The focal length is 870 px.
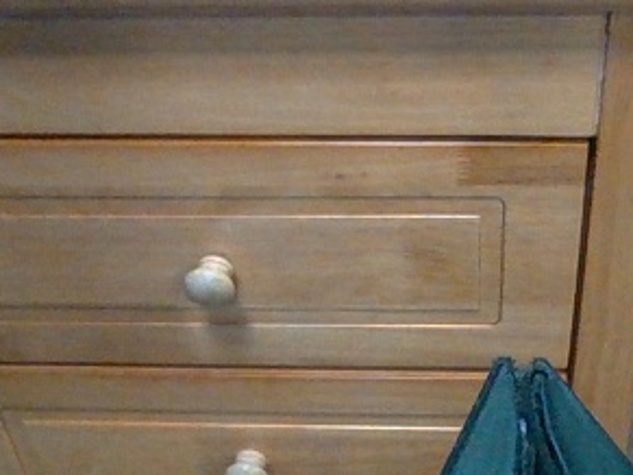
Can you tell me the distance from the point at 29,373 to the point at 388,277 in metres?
0.22

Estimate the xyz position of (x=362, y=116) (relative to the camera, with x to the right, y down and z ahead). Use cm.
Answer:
(2.1, -5.5, 39.4)

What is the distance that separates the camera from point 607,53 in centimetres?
35.7

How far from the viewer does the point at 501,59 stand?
366 mm

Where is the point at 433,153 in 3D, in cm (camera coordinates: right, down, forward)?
(5.5, -3.9, 40.1)

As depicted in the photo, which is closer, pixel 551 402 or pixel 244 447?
pixel 551 402

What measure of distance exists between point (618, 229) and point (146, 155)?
0.23m

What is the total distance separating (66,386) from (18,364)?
2.9 cm

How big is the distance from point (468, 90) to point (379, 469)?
0.26 m

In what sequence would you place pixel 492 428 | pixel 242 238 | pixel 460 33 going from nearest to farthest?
1. pixel 492 428
2. pixel 460 33
3. pixel 242 238

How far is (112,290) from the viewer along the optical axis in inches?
18.86

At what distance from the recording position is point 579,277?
1.443ft

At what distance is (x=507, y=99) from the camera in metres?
0.38

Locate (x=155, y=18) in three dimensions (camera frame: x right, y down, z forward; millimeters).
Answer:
(-68, -94, 379)

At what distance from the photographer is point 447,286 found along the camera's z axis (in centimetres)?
44.7

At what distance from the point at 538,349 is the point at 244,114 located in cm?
20.3

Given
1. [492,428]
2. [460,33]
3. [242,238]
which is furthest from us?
[242,238]

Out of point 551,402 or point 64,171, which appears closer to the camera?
point 551,402

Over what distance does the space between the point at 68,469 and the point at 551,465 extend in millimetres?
539

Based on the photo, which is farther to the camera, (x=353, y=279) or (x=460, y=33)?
(x=353, y=279)

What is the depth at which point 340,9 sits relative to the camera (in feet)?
1.17

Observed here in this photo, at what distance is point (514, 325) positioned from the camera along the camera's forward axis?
45.6 cm

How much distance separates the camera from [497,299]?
44.8 cm
